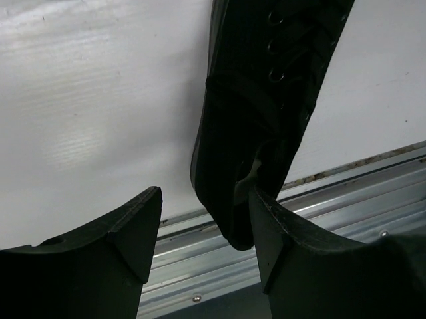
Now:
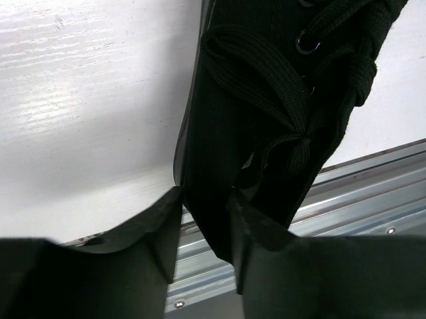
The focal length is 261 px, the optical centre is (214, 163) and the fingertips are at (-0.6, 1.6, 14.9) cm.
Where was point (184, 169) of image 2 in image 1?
[196, 171]
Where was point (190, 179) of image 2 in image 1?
[202, 178]
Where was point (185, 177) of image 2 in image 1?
[197, 178]
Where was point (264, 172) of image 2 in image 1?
[260, 168]
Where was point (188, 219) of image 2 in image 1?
[206, 220]
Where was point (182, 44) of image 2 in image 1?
[193, 85]
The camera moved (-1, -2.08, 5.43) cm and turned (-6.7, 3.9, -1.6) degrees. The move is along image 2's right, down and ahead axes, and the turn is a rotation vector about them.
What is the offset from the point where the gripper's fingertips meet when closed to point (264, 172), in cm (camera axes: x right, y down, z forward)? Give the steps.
Same point in image 1: (260, 168)
Lens distortion: small
Without the rotation = (260, 168) rotated by (6.7, -3.9, 1.6) degrees = (242, 139)
Parallax in y = 139 - 172 = -33 px
Pixels from centre = 139 - 163 = -24 px
Depth = (focal length · move down - pixels from centre · move ahead) / parallax = (261 · (-2.08) - (-24) · 5.43) / (-33) = (-542.88 - (-130.32)) / (-33) = -412.56 / (-33) = 12.5 cm
Right of the camera = (x - centre x) · depth / focal length = (264 - 214) · 12.5 / 261 = 2.4 cm
Down from the camera = (y - centre y) · depth / focal length = (172 - 163) · 12.5 / 261 = 0.4 cm
Offset = (right, down, depth) - fingertips = (2.4, 0.4, 12.5) - (-0.6, 1.6, 14.9) = (3.0, -1.2, -2.4) cm
If I closed now, would that point be between the fingertips? no
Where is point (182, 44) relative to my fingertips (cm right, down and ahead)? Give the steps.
Same point in image 1: (193, 85)
Lens distortion: small
Without the rotation = (193, 85) rotated by (6.7, -3.9, 1.6) degrees = (176, 49)
Parallax in x = 176 - 182 = -6 px, too small to triangulate
Depth ≈ 13.5 cm
Right of the camera = (x - centre x) · depth / focal length = (182 - 214) · 13.5 / 261 = -1.7 cm
Down from the camera = (y - centre y) · depth / focal length = (44 - 163) · 13.5 / 261 = -6.2 cm
Offset = (right, down, depth) - fingertips = (-1.7, -6.2, 13.5) - (-0.6, 1.6, 14.9) = (-1.1, -7.8, -1.4) cm
If I closed now, would that point be between the fingertips? no
